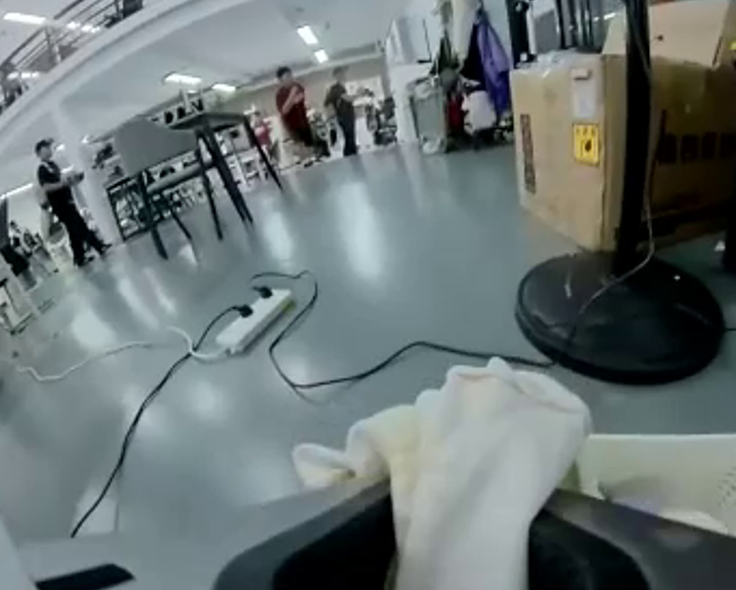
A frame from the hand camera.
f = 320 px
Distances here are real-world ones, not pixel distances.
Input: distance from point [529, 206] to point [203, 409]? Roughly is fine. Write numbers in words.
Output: Four feet.
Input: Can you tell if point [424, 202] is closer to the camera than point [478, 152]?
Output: Yes.
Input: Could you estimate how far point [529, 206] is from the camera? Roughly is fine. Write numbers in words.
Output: Three feet.
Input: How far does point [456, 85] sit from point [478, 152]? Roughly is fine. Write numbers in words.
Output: Three feet.
